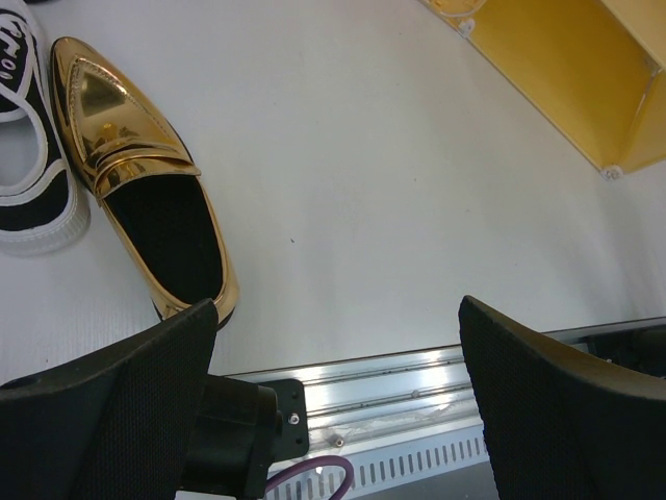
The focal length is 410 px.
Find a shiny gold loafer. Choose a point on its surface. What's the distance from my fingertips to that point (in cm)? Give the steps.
Where the fingertips would meet: at (334, 302), depth ≈ 14.9 cm
Shiny gold loafer: at (123, 148), depth ≈ 32.5 cm
Forward = object depth − fingertip depth = 32.5 − 14.9 = 17.6 cm
Right of the fingertips ≈ -17.2 cm
Down from the fingertips ≈ -10.2 cm
Distance = √(forward² + right² + down²) = √(17.6² + (-17.2)² + (-10.2)²) = 26.6 cm
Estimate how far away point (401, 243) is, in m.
0.487
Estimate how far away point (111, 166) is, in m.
0.314
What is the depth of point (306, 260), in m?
0.437
